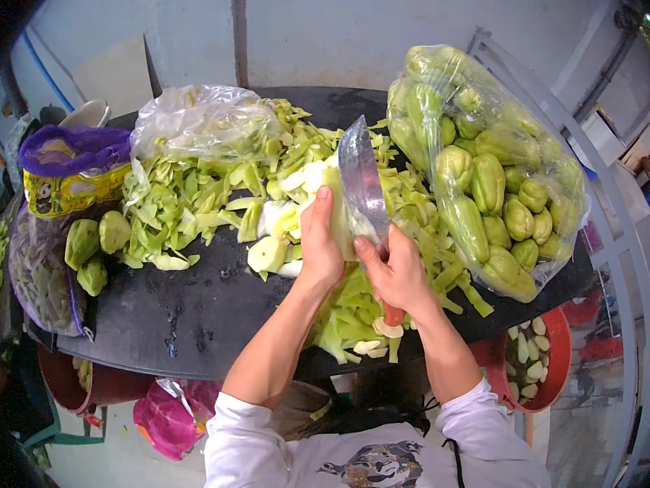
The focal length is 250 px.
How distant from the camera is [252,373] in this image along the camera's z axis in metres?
0.268

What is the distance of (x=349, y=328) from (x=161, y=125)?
50.8 cm

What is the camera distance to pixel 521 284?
0.363 metres

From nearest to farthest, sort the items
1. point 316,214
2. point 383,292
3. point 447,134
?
point 316,214, point 383,292, point 447,134

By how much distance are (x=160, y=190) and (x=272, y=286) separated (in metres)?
0.283

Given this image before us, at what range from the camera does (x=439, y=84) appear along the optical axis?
374mm

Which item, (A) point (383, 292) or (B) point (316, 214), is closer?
(B) point (316, 214)

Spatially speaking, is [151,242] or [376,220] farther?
[151,242]

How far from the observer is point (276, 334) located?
0.280 m

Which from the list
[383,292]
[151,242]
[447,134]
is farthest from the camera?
[447,134]

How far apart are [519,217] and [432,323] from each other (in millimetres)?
315

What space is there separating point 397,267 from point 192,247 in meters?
0.354

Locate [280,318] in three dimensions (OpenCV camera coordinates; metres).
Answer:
(-0.053, 0.087, 0.281)

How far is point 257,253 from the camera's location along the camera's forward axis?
1.303ft

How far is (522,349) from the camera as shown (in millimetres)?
667

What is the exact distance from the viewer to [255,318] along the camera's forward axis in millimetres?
375

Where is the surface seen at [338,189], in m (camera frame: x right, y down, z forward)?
(0.015, -0.061, 0.273)

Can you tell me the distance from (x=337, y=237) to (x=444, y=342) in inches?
8.11

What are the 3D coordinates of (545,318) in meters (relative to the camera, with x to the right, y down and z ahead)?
(0.955, 0.335, 0.731)

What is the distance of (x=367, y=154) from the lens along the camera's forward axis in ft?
0.867

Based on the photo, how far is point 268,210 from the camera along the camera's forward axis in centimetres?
45.8

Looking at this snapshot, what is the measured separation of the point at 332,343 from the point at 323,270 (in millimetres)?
147
